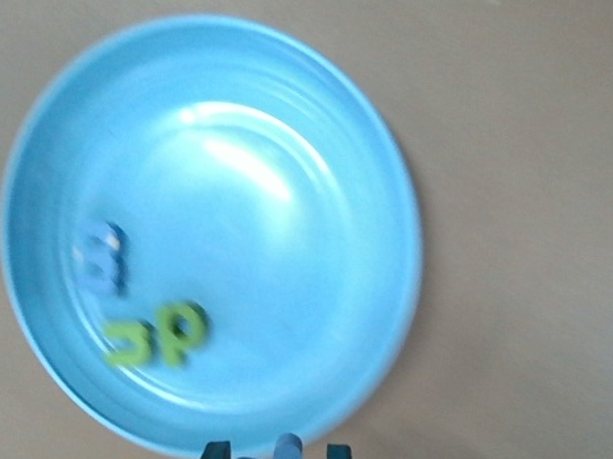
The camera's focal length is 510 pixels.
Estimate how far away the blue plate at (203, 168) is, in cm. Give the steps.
True size ≈ 19.8 cm
Opposite edges: (2, 247), (418, 224)
Size in pixels = sqrt((418 - 2)^2 + (247 - 224)^2) = 417 px
Distance = focal length * true size / size in pixels = 510 * 19.8 / 417 = 24.2 cm
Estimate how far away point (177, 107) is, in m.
0.243
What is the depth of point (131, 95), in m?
0.240
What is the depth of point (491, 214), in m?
0.230
